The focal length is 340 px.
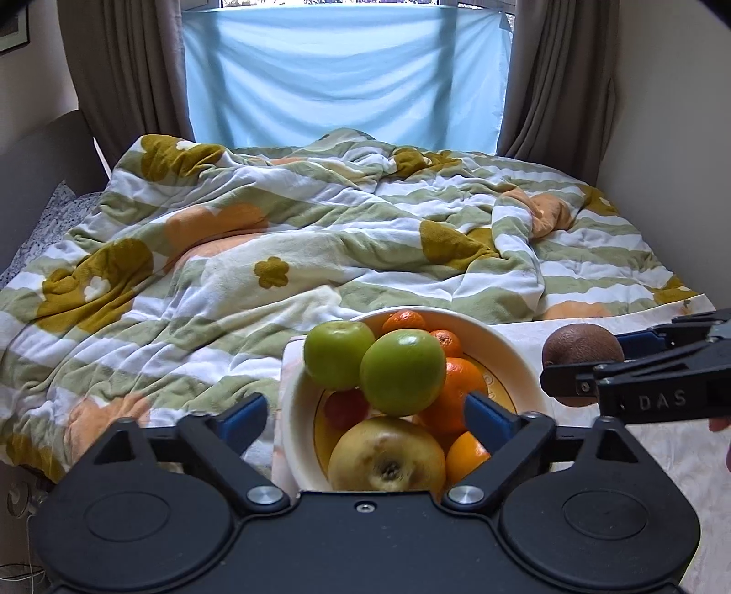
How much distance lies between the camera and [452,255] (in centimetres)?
63.8

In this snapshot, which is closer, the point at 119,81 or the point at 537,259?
the point at 537,259

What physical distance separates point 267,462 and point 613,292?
69.4cm

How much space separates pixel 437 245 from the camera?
63.6cm

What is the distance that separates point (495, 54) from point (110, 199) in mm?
1422

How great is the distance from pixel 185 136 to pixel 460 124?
3.589ft

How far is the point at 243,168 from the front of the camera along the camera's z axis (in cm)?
68.1

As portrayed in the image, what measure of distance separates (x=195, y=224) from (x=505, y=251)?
630mm

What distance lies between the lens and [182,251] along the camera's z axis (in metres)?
0.648

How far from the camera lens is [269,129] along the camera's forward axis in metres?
1.176

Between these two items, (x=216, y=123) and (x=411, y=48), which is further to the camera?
(x=216, y=123)

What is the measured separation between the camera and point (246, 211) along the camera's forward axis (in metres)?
0.678

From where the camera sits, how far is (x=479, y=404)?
0.418 feet

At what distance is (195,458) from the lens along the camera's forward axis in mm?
76

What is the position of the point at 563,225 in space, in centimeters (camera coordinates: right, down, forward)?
(52.8, -25.0, 77.7)

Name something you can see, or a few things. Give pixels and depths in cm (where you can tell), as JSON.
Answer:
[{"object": "rumpled green-striped flowered blanket", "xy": [297, 238], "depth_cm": 62.6}, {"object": "yellow apple", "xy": [387, 457], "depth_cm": 16.9}, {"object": "white bowl", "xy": [513, 355], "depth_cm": 25.2}, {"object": "wall", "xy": [676, 137]}]

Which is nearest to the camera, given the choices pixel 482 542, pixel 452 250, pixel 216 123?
pixel 482 542

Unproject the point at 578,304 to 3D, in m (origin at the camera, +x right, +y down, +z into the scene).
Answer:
(0.394, -0.027, 0.542)
